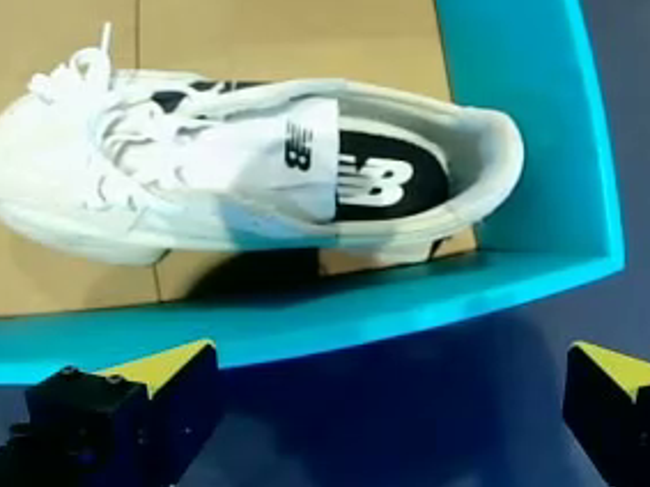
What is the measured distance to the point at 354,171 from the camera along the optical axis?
9.98 inches

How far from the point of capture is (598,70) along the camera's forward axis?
34.7 cm

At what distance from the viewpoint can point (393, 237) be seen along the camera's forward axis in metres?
0.224

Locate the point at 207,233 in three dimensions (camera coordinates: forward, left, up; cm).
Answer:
(20.6, 5.1, 0.4)

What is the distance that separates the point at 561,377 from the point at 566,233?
176mm

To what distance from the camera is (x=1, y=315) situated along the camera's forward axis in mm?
268

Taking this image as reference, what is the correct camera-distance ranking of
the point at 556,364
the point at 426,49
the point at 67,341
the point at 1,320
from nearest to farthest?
1. the point at 67,341
2. the point at 1,320
3. the point at 426,49
4. the point at 556,364

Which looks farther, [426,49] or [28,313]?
[426,49]

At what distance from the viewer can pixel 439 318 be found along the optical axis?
0.575 ft

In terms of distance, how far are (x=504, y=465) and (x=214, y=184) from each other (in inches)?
11.84

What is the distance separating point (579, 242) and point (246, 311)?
0.529 feet

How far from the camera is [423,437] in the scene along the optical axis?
321 mm

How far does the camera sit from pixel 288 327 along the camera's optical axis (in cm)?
17.7

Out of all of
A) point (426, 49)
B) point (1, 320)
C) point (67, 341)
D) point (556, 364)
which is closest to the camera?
point (67, 341)

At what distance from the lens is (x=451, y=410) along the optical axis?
324 mm

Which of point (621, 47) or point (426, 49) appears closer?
point (426, 49)

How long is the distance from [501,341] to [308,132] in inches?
8.75

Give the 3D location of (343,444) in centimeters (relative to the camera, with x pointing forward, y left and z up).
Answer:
(31.2, -0.9, -13.8)

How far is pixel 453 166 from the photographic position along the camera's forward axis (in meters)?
0.254

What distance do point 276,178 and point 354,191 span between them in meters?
0.067

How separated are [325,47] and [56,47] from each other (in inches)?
7.33

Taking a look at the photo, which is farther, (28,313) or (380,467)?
(380,467)

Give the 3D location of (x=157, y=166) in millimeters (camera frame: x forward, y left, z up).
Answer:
(201, 74, 31)
